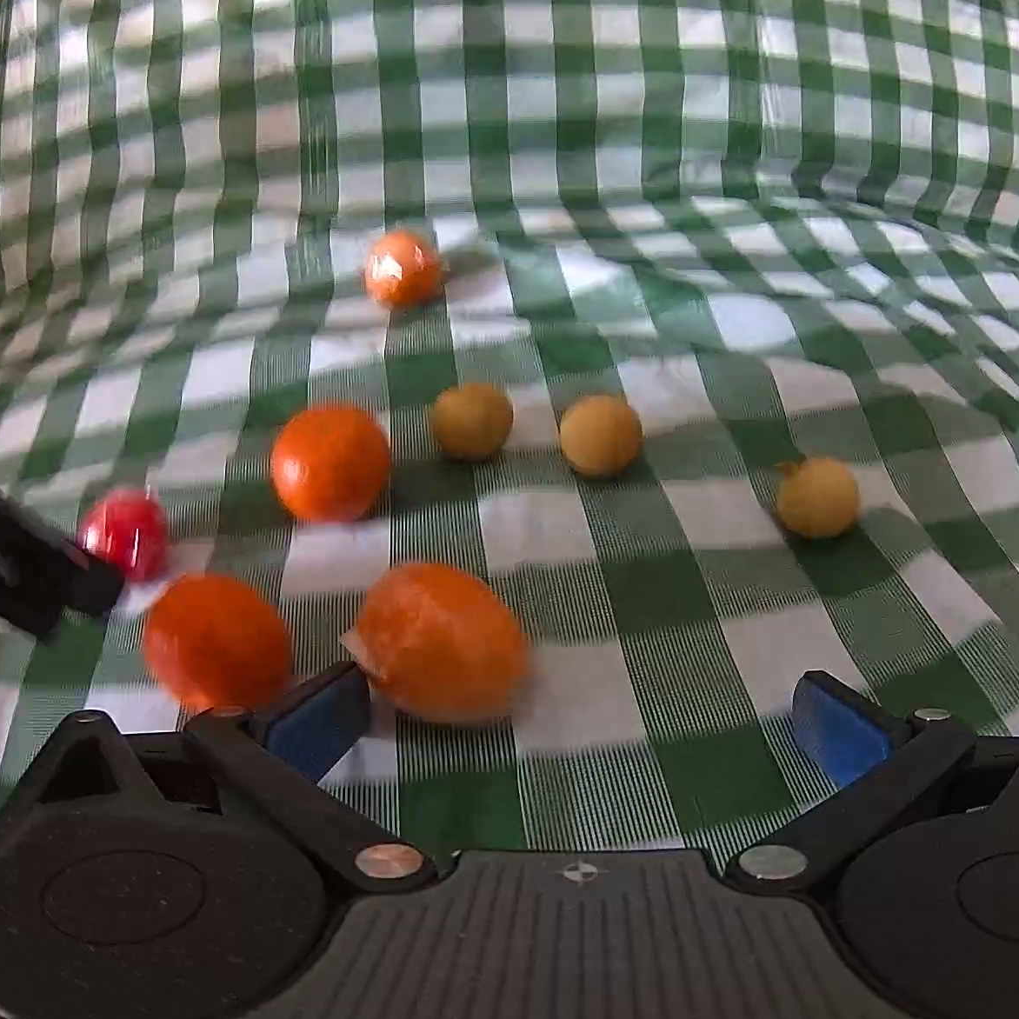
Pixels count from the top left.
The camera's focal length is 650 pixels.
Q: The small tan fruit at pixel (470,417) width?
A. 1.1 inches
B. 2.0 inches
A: A. 1.1 inches
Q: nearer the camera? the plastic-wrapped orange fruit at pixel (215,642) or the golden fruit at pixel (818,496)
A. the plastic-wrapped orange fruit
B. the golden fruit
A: A. the plastic-wrapped orange fruit
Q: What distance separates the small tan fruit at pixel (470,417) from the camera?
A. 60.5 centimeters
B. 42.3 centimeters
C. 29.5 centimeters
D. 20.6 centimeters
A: D. 20.6 centimeters
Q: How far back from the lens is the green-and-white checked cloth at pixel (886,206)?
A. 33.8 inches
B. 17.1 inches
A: B. 17.1 inches
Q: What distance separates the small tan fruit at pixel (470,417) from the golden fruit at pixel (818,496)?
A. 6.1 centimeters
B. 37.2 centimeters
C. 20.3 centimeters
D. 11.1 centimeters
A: D. 11.1 centimeters
